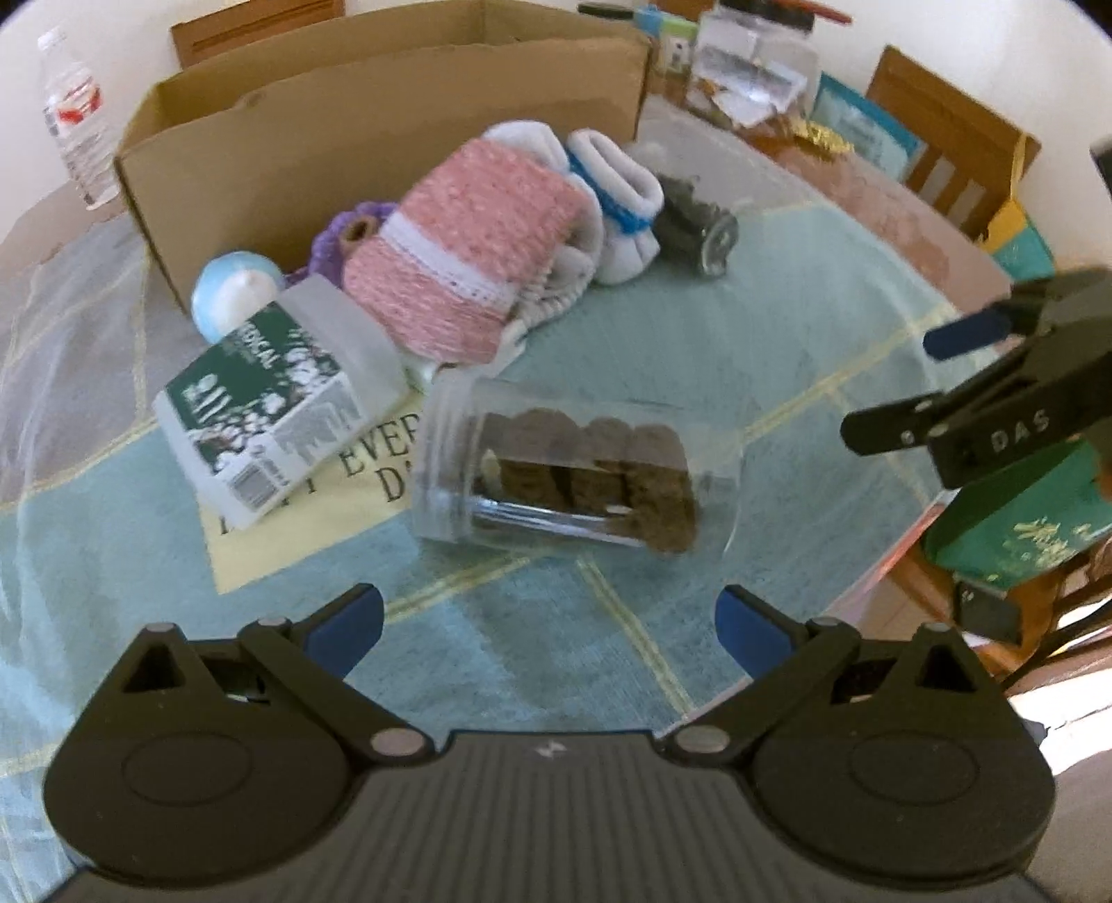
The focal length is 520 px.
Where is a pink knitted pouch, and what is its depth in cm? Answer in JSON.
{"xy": [477, 233], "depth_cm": 15.9}
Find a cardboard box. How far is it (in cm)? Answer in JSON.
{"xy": [249, 148], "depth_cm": 16.7}
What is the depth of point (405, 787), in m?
0.049
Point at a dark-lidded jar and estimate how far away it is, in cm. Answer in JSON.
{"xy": [522, 468], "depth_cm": 13.9}
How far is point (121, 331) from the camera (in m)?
0.212
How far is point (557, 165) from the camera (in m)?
0.189
